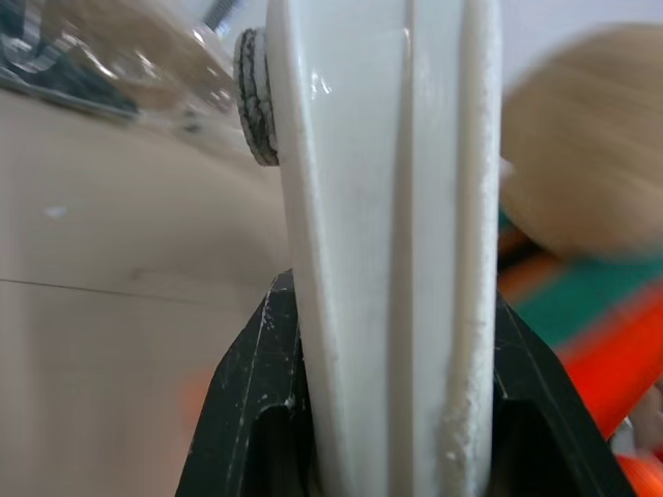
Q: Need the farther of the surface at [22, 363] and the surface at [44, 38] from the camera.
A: the surface at [44, 38]
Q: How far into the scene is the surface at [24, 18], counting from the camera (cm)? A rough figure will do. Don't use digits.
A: thirty centimetres
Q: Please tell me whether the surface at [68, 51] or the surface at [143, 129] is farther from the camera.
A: the surface at [143, 129]
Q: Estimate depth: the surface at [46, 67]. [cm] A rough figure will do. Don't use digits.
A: thirty centimetres
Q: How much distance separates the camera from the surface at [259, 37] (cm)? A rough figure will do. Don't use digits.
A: seven centimetres
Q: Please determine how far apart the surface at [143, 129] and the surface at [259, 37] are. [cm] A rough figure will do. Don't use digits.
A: thirty-seven centimetres
